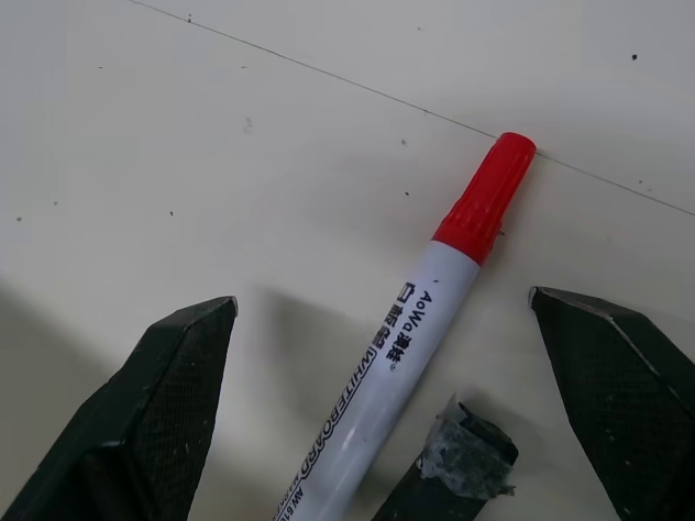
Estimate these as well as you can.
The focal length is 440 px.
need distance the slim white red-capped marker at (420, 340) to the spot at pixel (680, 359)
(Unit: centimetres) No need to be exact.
5 centimetres
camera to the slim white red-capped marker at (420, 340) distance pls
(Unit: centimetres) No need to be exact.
10 centimetres
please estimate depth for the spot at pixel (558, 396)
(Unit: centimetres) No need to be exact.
10 centimetres
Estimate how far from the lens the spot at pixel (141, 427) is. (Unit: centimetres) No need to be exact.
6 centimetres
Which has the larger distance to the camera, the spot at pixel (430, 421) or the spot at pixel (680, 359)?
The spot at pixel (430, 421)
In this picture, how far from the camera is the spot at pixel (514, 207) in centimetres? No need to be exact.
11 centimetres
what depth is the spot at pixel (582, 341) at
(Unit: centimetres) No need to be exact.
8 centimetres
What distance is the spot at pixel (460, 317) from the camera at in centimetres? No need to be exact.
11 centimetres
